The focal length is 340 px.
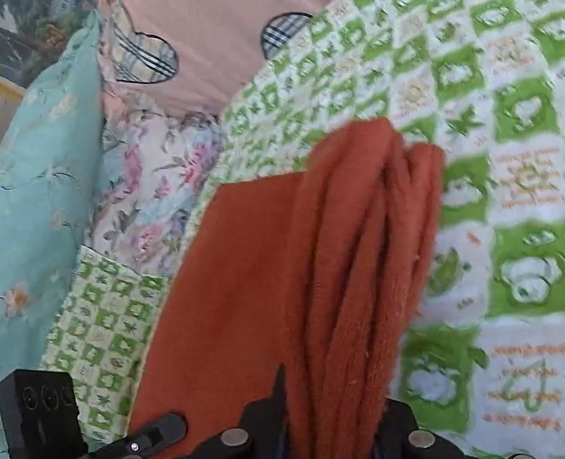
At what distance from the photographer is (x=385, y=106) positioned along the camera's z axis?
247 mm

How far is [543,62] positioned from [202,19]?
45.9 cm

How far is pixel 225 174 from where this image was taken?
520mm

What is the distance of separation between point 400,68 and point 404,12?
0.09m

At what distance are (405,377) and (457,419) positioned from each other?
34 mm

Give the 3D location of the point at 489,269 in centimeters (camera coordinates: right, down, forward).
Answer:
(8.8, 1.4, 12.7)

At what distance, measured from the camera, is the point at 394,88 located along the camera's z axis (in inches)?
9.59

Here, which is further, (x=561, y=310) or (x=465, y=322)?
(x=465, y=322)

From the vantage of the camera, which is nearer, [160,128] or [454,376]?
[454,376]

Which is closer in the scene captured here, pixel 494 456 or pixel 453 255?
pixel 494 456

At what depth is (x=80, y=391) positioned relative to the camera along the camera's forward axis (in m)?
0.49

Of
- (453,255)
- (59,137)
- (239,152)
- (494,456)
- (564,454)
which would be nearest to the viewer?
(564,454)

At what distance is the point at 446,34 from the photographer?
0.21 m

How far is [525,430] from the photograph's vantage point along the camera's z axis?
0.262 feet

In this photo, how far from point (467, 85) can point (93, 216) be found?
703 millimetres

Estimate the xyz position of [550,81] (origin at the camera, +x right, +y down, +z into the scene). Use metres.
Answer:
(0.140, -0.091, 0.134)

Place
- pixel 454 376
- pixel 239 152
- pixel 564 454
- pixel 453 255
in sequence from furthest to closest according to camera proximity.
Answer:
1. pixel 239 152
2. pixel 453 255
3. pixel 454 376
4. pixel 564 454

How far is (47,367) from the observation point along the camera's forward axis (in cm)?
50.5

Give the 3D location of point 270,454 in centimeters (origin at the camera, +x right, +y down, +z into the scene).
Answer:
(-0.4, 5.4, 7.1)

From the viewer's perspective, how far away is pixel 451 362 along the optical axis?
120 mm

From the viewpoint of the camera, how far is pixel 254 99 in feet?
1.63

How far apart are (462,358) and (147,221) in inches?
24.91

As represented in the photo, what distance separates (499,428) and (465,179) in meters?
0.12
